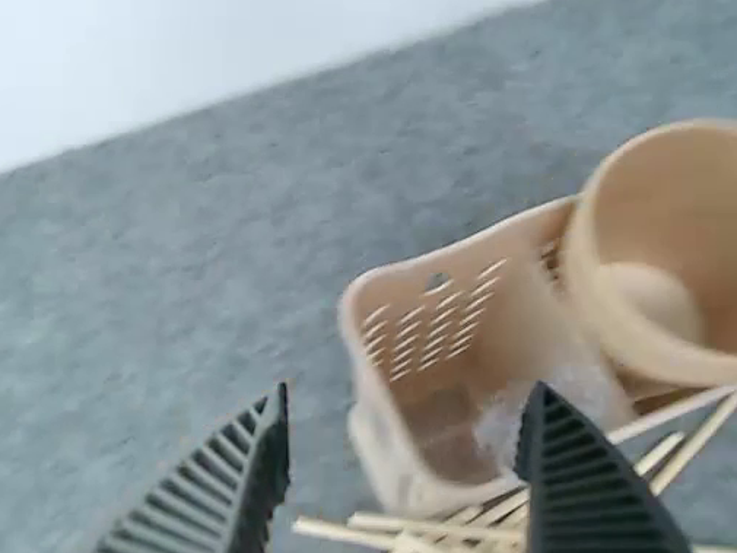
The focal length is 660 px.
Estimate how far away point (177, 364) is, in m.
0.36
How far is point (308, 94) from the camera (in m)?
0.44
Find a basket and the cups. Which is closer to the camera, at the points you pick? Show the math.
Basket: at (453, 371), depth ≈ 34.6 cm
Cups: at (693, 244), depth ≈ 24.3 cm
Comparison: 24.3 < 34.6
Answer: cups
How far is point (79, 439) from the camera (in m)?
0.35
